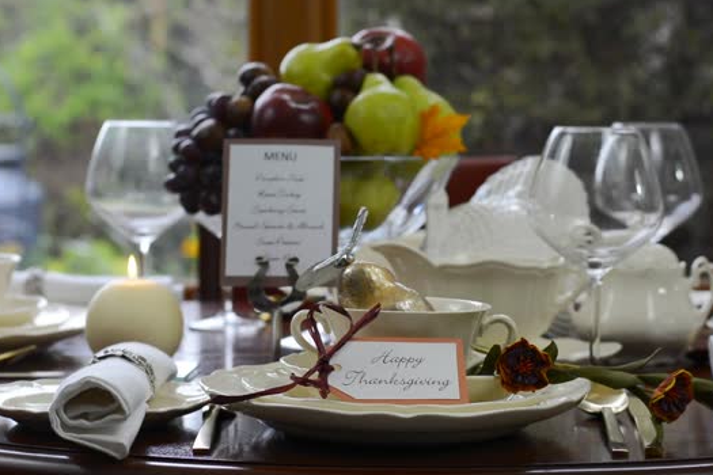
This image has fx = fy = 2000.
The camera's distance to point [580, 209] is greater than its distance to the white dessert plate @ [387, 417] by 0.36 m.
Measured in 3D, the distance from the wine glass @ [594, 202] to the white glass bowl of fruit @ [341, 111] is 0.35 m.
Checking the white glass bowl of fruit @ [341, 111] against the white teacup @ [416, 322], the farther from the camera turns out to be the white glass bowl of fruit.
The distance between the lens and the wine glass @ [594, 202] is 1.76 m.
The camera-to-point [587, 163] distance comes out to 1.76 m.
